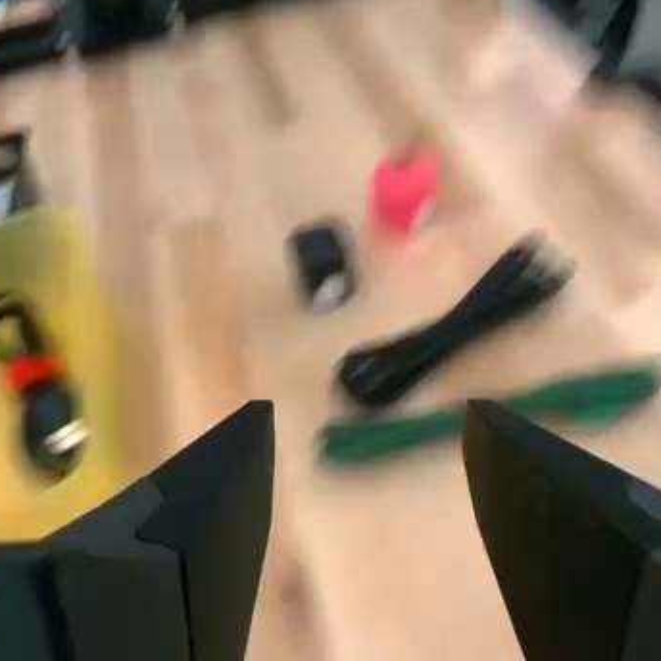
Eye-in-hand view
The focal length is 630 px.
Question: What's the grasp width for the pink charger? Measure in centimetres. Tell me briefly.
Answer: Edge to edge, the pink charger spans 3.7 centimetres.

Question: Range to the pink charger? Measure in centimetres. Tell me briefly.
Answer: The depth of the pink charger is 38.1 centimetres.

